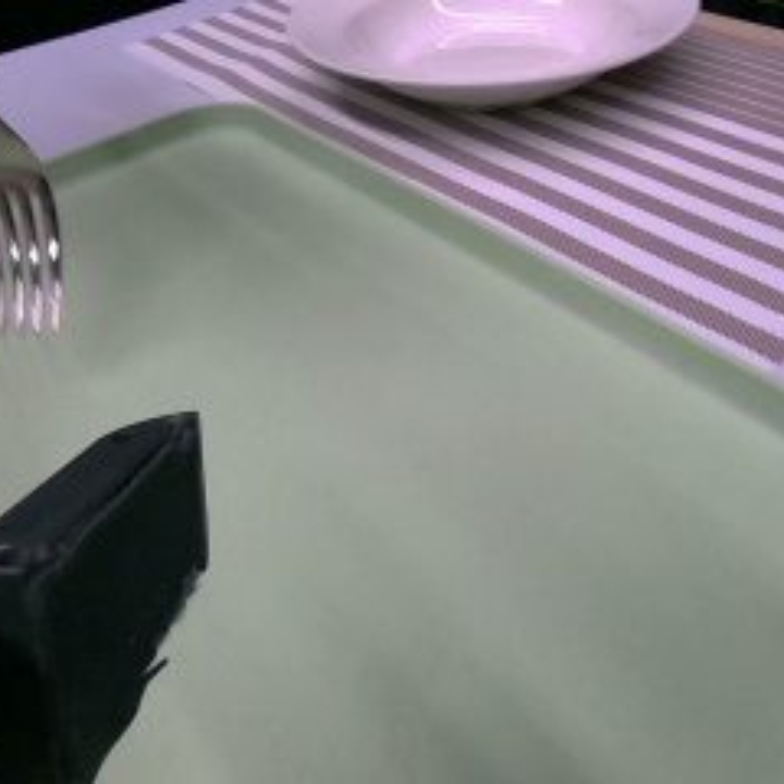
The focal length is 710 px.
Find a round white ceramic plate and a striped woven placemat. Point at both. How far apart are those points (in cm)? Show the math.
Round white ceramic plate: at (462, 53), depth ≈ 39.8 cm
Striped woven placemat: at (736, 171), depth ≈ 30.1 cm
Difference in the image plane ≈ 14.8 cm
Depth difference = 39.8 − 30.1 = 9.7 cm
Total distance = √(difference in the image plane² + depth difference²) = √(14.8² + 9.7²) = 17.7 cm
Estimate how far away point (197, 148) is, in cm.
34.7
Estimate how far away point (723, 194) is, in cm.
29.0
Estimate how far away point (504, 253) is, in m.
0.253
